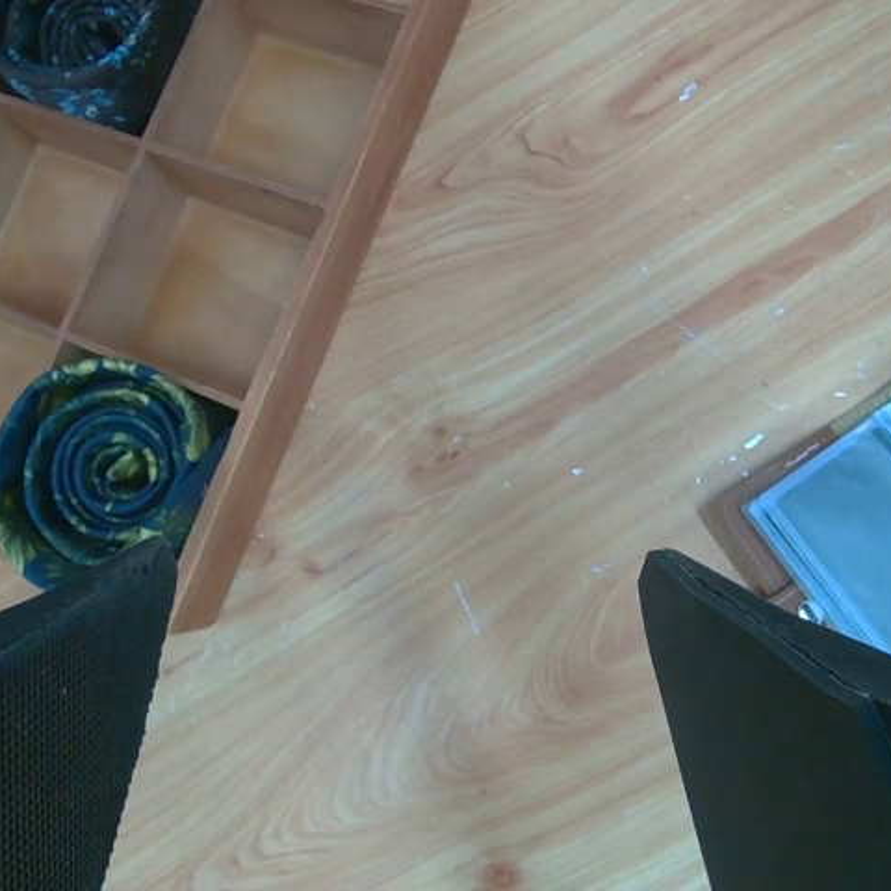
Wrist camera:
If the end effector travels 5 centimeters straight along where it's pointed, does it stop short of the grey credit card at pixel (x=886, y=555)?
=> Yes.
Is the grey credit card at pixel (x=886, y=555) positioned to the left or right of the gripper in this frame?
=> right
